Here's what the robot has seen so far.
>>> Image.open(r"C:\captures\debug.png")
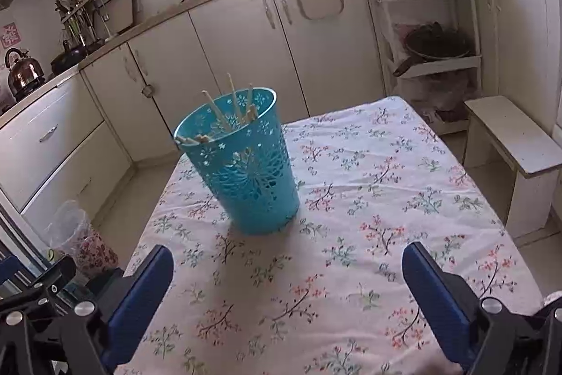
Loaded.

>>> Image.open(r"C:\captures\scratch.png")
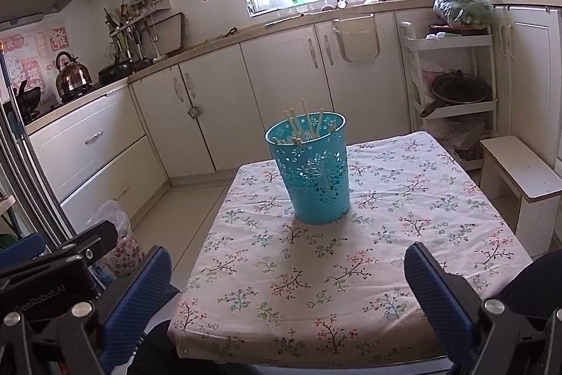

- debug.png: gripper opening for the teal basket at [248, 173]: 11.0 cm
